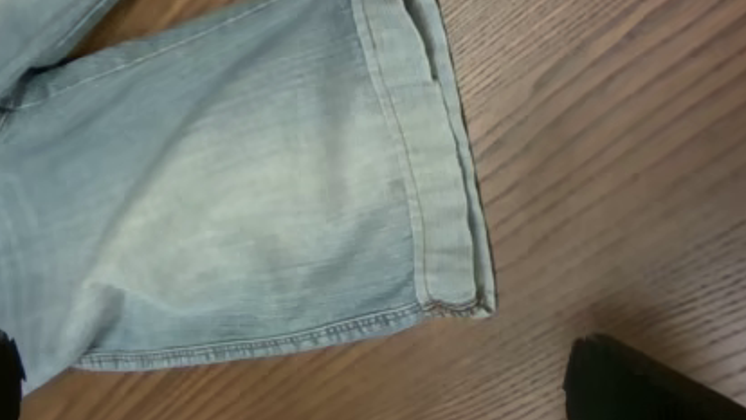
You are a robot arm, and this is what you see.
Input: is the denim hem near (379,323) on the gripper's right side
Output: Yes
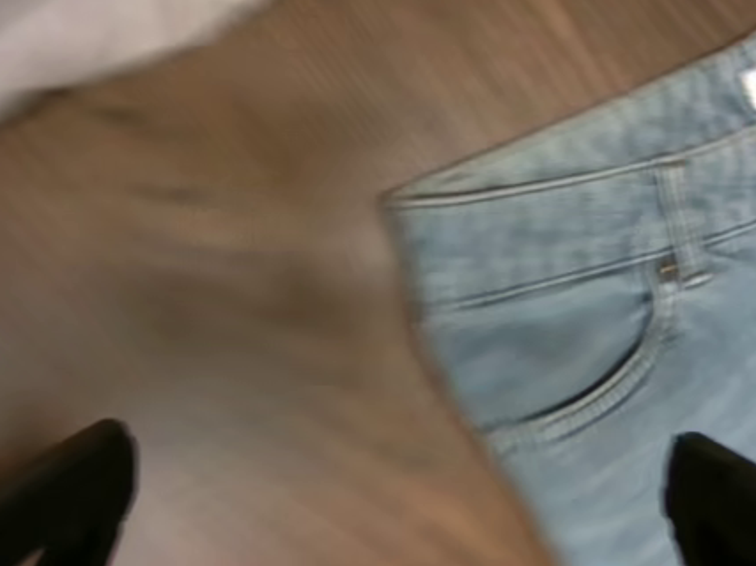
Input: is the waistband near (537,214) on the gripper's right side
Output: Yes
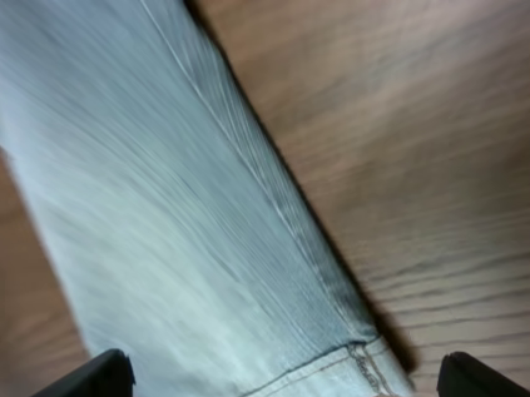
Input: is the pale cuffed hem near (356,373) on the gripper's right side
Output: Yes
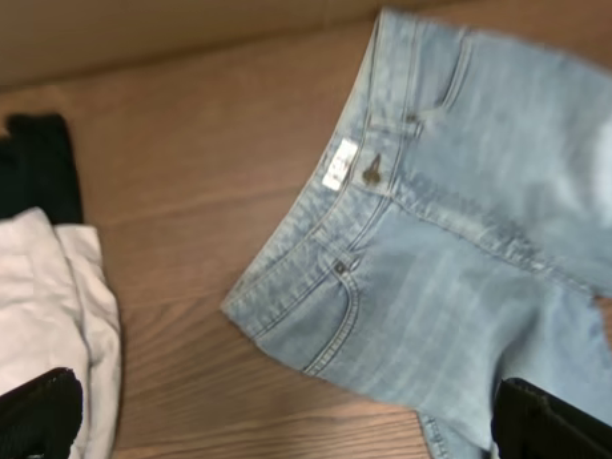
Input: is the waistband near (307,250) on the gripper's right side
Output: Yes
